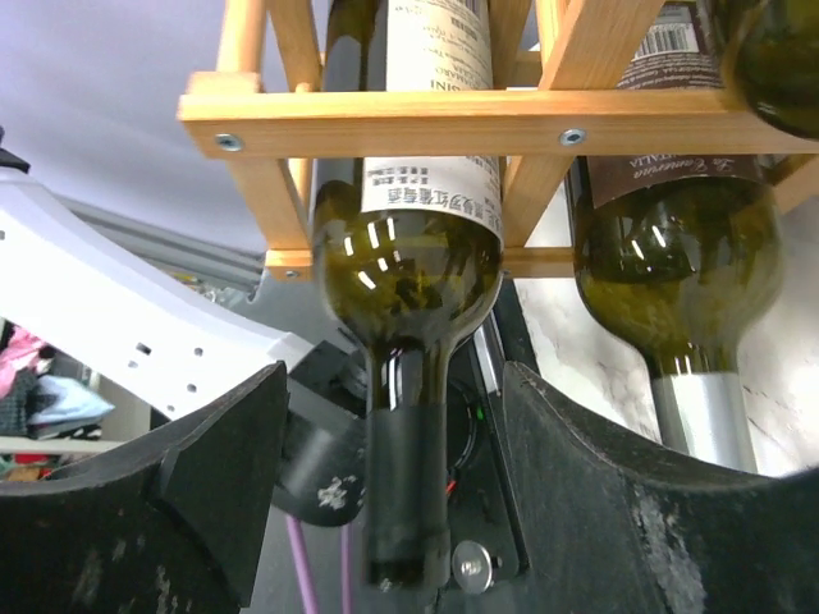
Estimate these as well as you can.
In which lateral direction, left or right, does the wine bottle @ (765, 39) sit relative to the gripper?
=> Right!
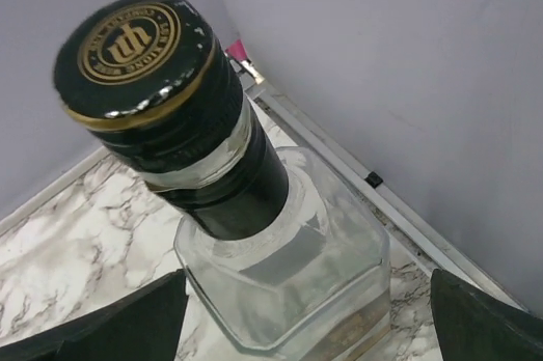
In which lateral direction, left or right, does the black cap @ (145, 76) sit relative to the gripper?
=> Left!
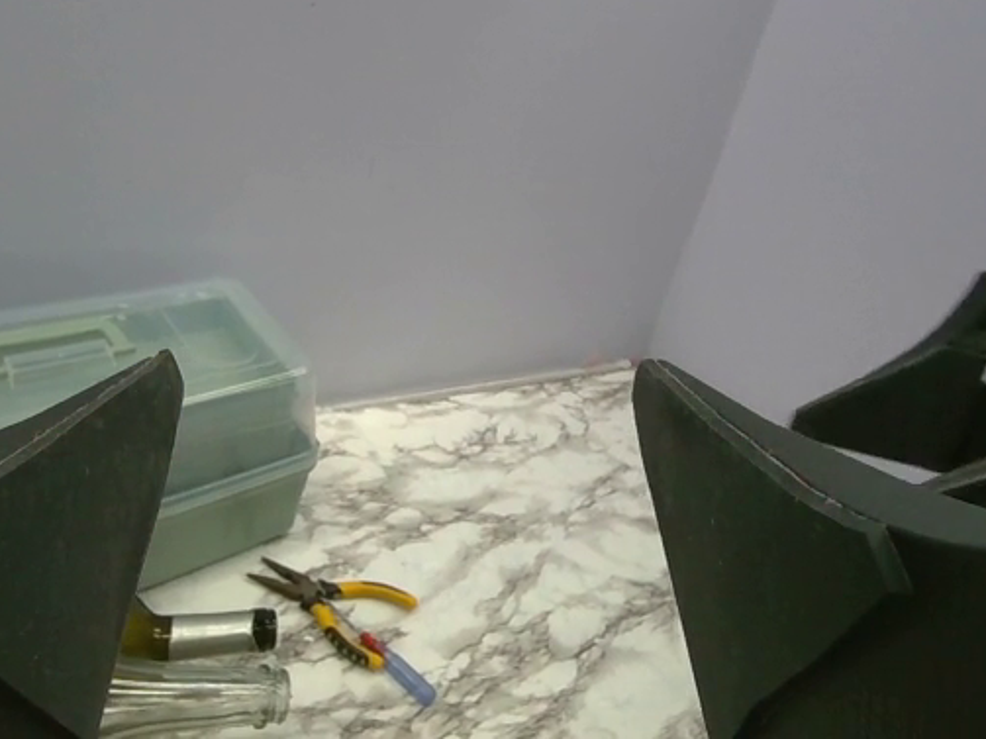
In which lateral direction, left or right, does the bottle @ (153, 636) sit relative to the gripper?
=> Left!
